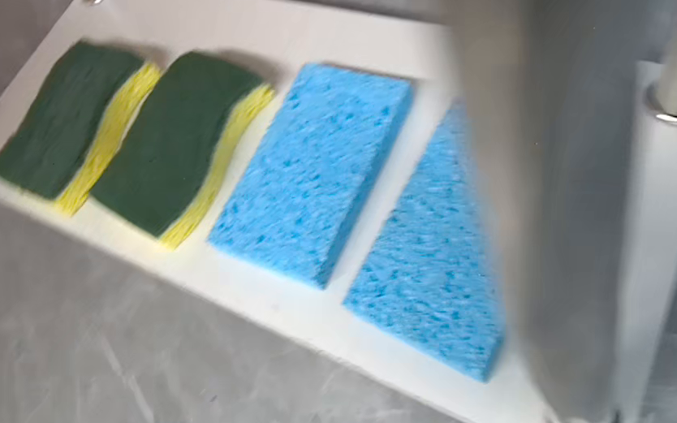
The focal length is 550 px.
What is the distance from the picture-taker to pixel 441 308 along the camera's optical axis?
0.245 m

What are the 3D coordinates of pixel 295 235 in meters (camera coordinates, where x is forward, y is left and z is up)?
(0.296, 0.020, -0.012)

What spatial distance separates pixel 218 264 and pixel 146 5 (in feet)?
0.787

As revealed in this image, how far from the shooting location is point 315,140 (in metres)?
0.319

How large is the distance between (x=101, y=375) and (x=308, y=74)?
0.244m

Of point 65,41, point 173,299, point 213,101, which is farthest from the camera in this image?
point 65,41

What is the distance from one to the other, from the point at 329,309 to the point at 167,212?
10.9 centimetres

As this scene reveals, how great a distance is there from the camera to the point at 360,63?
35.2 cm

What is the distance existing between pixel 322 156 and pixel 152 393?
196mm

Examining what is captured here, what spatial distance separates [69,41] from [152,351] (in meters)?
0.251

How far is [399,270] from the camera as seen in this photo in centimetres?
26.1

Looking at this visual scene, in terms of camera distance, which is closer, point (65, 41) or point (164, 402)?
point (164, 402)

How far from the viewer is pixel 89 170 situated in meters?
0.378

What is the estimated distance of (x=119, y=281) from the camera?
0.440 metres

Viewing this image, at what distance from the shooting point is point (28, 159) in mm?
392

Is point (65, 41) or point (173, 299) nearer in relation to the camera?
point (173, 299)

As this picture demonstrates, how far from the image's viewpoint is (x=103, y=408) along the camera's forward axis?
395mm

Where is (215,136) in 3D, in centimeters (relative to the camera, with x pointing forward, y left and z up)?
(33.9, 6.9, 4.1)

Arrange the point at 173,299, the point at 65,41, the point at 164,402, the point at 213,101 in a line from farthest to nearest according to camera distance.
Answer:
the point at 65,41, the point at 173,299, the point at 164,402, the point at 213,101

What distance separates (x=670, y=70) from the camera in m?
0.247

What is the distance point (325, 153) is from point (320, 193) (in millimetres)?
24

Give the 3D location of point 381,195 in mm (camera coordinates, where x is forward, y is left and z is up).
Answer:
(301, -26, 8)
